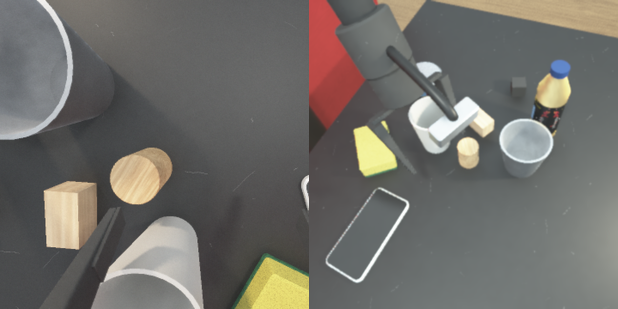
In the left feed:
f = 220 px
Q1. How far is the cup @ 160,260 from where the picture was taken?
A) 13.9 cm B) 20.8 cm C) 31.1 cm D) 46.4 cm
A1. A

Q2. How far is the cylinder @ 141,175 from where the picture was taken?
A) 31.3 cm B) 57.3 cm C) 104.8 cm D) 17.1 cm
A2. D

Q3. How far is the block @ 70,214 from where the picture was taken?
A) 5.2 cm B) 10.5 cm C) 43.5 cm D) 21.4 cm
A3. D

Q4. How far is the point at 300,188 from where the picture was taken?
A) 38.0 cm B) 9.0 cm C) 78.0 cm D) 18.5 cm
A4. D

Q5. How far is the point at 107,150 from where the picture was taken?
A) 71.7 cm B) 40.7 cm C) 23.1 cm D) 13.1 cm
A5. C

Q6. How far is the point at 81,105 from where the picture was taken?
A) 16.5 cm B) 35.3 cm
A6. A

